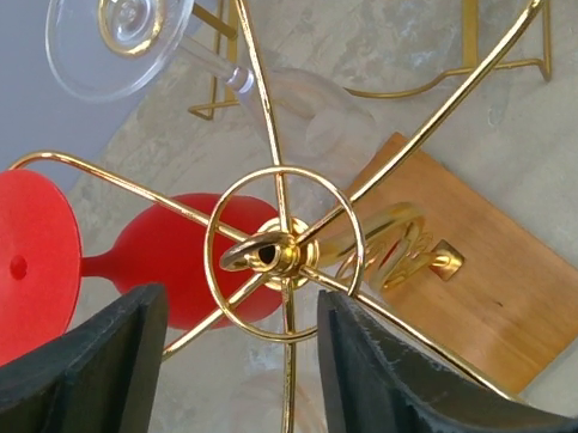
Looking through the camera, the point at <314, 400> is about 0.487 m away.
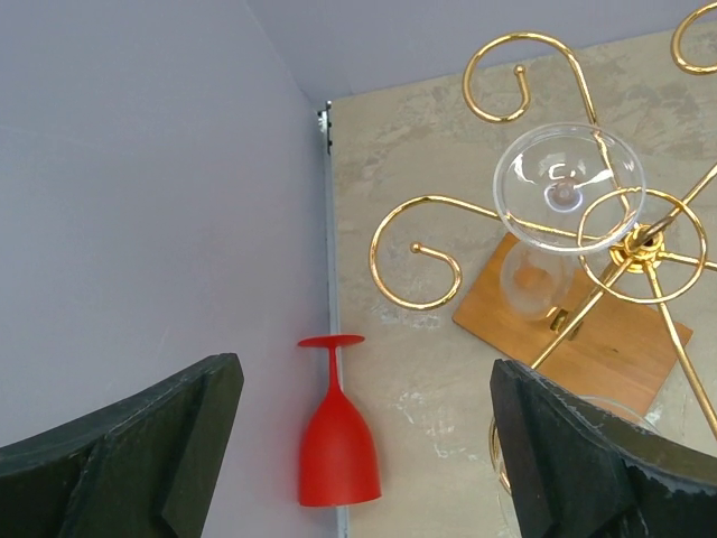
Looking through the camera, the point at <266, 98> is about 0.536 m away.
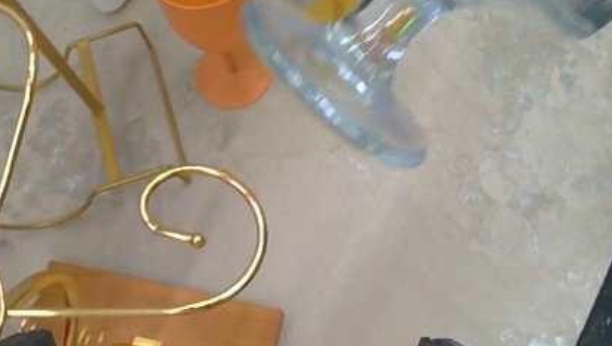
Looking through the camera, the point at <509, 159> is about 0.581 m away.
